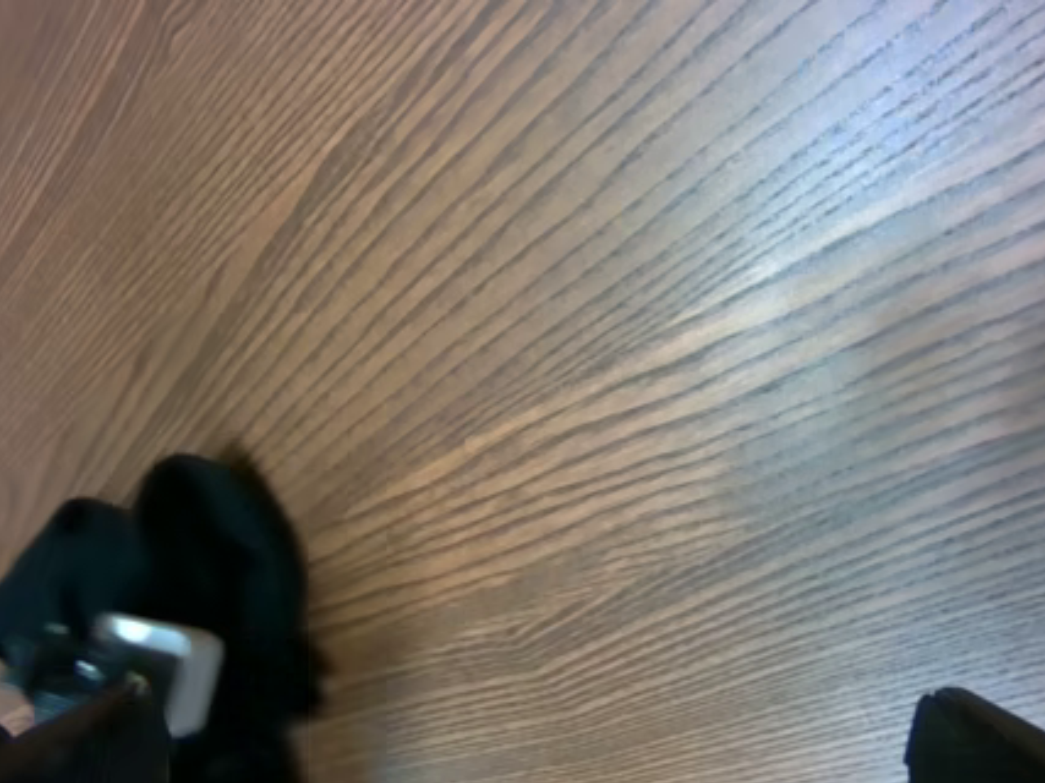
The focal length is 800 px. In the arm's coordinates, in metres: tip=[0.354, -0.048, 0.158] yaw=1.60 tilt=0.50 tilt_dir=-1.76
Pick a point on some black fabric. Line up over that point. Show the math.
Black fabric: at (187, 561)
Going straight down, the gripper lands at: (805, 400)
Offset right in the image ≈ -0.248 m
Offset up in the image ≈ -0.101 m
Image right, in the arm's axes = (cos(yaw), sin(yaw)) = (cos(1.60), sin(1.60)) = (-0.029, 1.000)
Image up, in the arm's axes = (-sin(yaw), cos(yaw)) = (-1.000, -0.029)
Move = offset right × image right + offset up × image up = -0.248 × (-0.029, 1.000) + (-0.101) × (-1.000, -0.029) = (0.108, -0.245) m
Goal = tip + move = (0.354, -0.048) + (0.108, -0.245) = (0.462, -0.293) m
Distance to move = √(0.108² + (-0.245)²) = 0.268 m
Lined up before the move (within 0.02 m)? 0.268 ≥ 0.02, so no
